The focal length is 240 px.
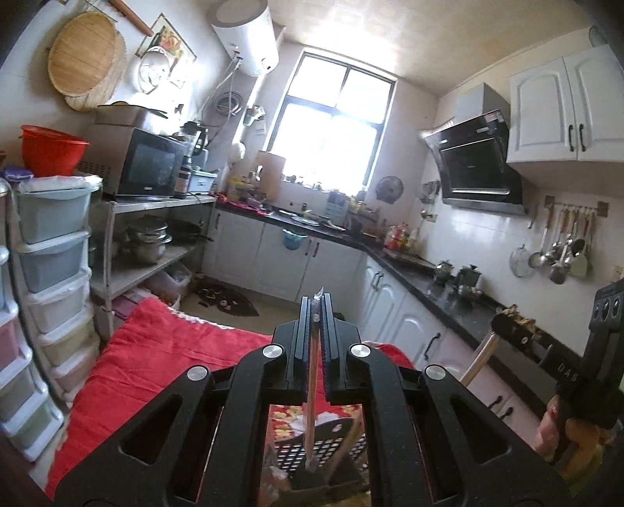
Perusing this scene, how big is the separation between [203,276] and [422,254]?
1924 mm

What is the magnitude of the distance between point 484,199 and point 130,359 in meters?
1.793

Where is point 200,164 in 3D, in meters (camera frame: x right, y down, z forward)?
(-0.848, -0.644, 1.621)

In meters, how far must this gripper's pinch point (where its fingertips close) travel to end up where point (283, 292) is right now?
1.909

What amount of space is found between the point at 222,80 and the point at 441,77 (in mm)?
2190

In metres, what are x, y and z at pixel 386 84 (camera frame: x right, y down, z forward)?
(0.893, -1.961, 2.276)

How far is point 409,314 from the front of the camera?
1.049 metres

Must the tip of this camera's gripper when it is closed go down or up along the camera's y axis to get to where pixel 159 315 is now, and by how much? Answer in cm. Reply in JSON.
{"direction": "down", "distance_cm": 13.3}

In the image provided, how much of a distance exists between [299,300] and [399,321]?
105.8 cm

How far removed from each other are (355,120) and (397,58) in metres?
0.900

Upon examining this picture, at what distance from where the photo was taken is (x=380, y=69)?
2.136 meters

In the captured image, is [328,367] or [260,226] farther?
[260,226]

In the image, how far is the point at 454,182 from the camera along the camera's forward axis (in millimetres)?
1533

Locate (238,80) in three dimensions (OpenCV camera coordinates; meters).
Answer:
(-0.665, -1.540, 1.731)

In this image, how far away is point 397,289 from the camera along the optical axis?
1236mm

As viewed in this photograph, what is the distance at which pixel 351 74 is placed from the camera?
224.5cm

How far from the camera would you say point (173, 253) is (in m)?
1.323

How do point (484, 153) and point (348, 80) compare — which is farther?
point (348, 80)

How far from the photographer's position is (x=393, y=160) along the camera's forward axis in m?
2.334

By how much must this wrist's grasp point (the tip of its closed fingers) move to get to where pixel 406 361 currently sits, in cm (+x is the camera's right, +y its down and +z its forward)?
(29.3, 30.9, 50.6)

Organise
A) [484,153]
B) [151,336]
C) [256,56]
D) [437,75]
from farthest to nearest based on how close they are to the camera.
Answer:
[437,75] → [256,56] → [484,153] → [151,336]

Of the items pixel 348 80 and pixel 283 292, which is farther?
pixel 348 80

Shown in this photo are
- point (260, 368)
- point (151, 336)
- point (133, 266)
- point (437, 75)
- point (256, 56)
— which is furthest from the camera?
point (437, 75)

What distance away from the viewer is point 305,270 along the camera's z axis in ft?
6.378

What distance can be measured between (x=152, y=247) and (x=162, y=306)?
65.0cm

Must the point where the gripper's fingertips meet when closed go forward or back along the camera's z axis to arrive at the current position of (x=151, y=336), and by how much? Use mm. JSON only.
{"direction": "forward", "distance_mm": 301}

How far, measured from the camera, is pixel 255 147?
2.201m
